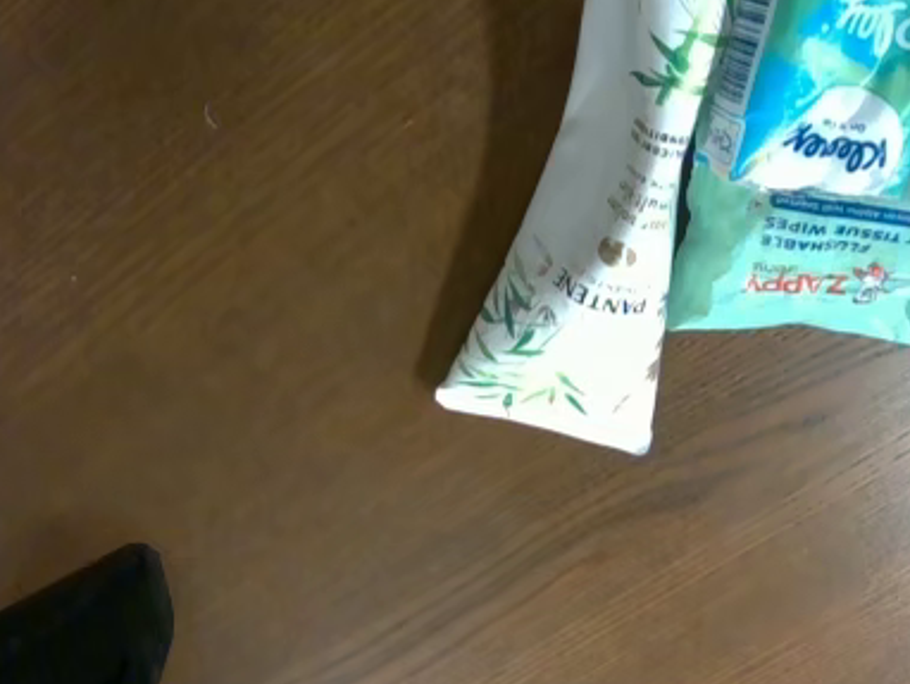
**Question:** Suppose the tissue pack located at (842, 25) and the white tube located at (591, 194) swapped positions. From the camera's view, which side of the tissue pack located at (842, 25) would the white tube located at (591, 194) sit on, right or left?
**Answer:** Right

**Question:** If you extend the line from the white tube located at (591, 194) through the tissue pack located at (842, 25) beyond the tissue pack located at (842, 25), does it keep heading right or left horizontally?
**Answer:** Right

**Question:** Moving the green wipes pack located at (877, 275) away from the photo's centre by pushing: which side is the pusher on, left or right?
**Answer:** Left

